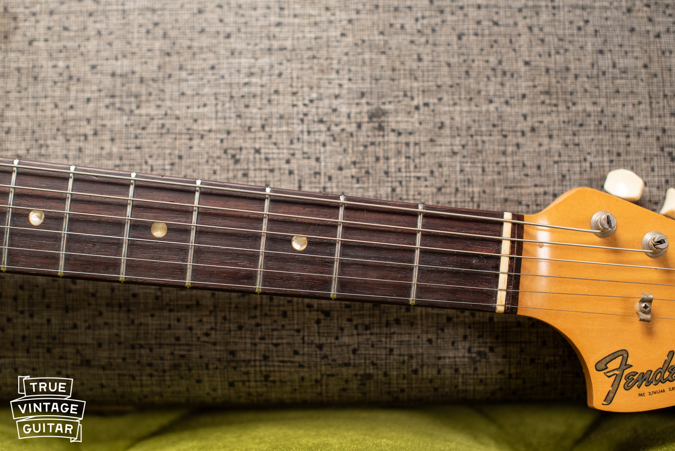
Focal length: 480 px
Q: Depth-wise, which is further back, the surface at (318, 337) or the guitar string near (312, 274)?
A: the surface at (318, 337)
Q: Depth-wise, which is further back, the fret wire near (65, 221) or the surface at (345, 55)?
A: the surface at (345, 55)
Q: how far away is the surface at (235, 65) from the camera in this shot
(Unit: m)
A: roughly 0.254 meters
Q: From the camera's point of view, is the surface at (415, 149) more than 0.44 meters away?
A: no
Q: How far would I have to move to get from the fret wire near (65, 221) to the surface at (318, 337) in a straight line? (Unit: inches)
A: roughly 5.1 inches
